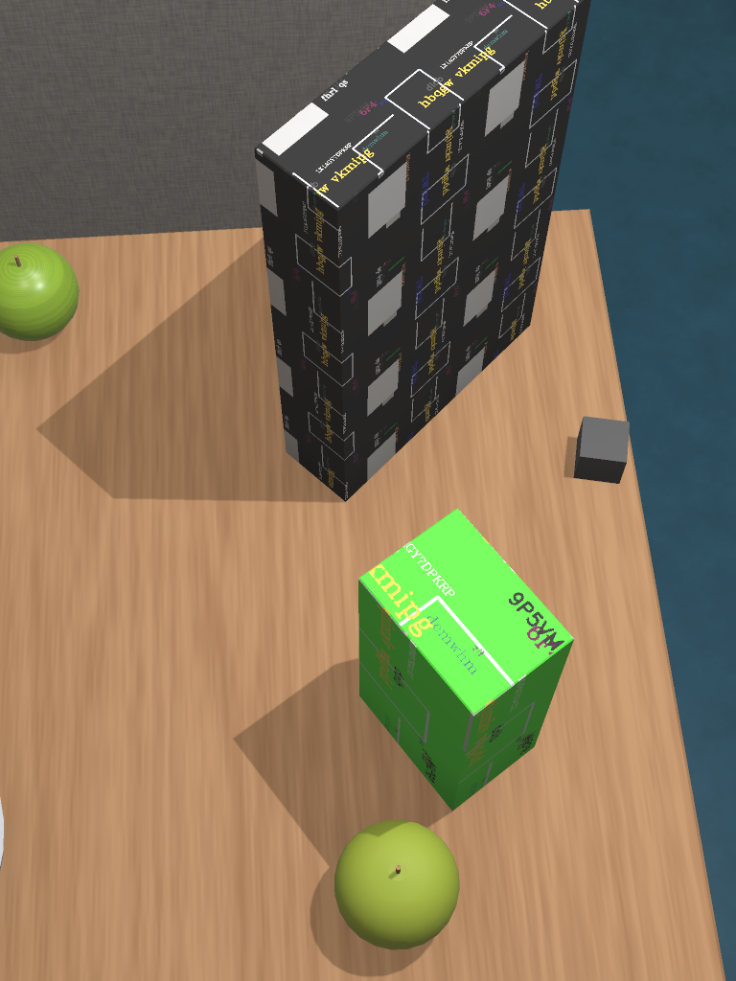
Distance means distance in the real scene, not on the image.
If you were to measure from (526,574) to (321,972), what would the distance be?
0.888ft

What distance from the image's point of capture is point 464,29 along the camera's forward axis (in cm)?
69.4

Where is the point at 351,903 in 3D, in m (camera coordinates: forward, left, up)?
(0.749, 0.009, -0.219)

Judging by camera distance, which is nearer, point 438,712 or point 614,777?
point 438,712

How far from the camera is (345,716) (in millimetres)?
847

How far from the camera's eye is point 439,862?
0.75 metres

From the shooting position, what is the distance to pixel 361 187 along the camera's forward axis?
2.131 feet

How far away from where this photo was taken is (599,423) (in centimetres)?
90.4

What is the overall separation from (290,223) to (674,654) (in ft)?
4.29

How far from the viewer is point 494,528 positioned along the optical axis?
2.965ft

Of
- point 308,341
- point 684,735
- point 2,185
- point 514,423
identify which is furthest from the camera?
point 684,735

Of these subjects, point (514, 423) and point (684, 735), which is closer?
point (514, 423)

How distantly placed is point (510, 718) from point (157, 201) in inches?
37.98

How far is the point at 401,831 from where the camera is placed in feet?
2.49

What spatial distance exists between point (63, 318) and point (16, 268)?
0.146 feet

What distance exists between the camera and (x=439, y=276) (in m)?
0.79

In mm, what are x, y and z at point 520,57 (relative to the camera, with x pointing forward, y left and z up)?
(690, -75, 211)

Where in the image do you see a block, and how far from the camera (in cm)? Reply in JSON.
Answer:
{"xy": [602, 449], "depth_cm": 89.6}
